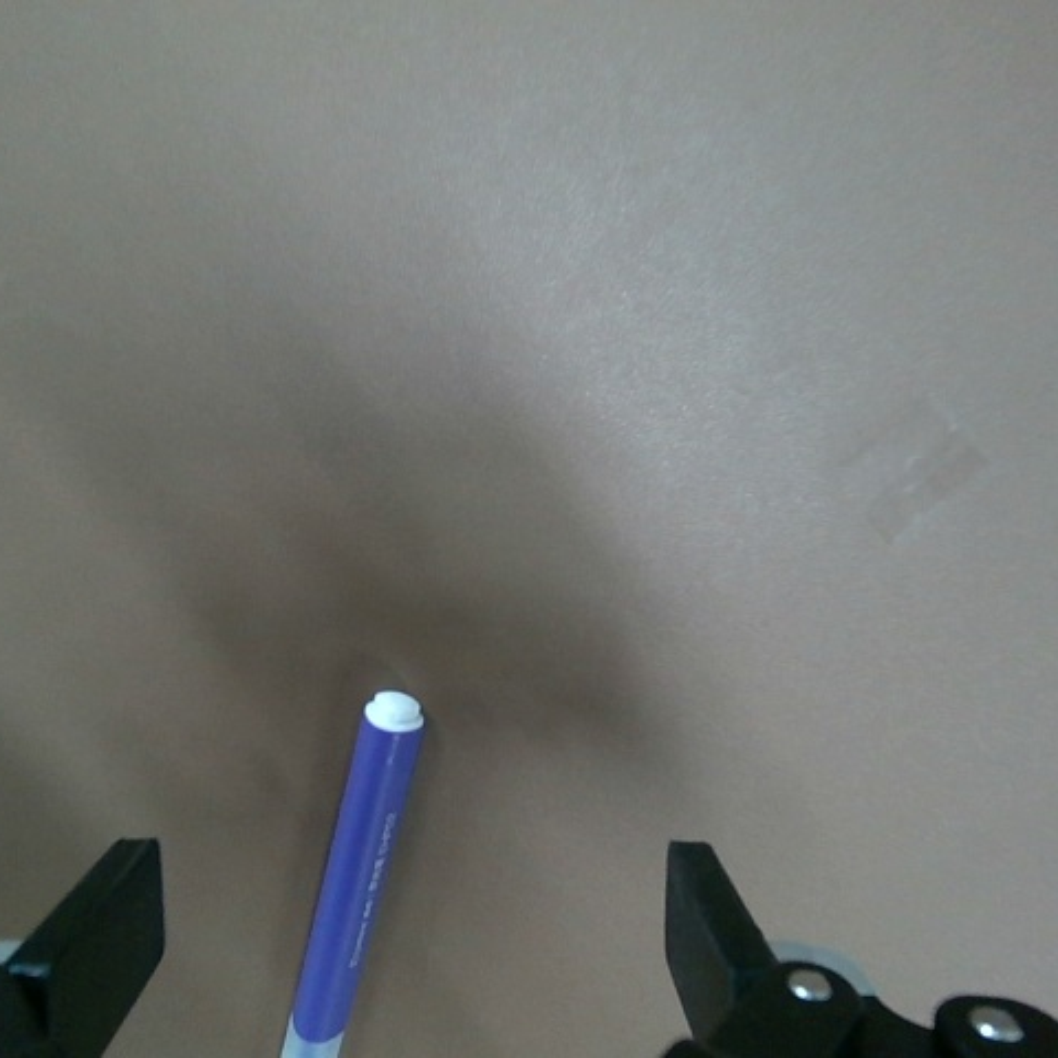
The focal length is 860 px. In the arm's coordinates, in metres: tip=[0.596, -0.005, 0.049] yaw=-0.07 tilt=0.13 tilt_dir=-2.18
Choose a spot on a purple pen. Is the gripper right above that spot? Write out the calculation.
Purple pen: at (391, 728)
Spot straight below the gripper: (444, 736)
Error right in the image: about -0.012 m
Error up in the image: about 0.005 m
Image right, in the arm's axes = (cos(yaw), sin(yaw)) = (cos(-0.07), sin(-0.07)) = (0.998, -0.070)
Image up, in the arm's axes = (-sin(yaw), cos(yaw)) = (0.070, 0.998)
Move = error right * image right + error up * image up = -0.012 * (0.998, -0.070) + 0.005 * (0.070, 0.998) = (-0.012, 0.006) m
Goal = tip + move = (0.596, -0.005) + (-0.012, 0.006) = (0.584, 0.001) m
Length of the move = sqrt((-0.012)^2 + 0.006^2) = 0.013 m
Lined up (within 0.02 m)? 0.013 < 0.02, so yes
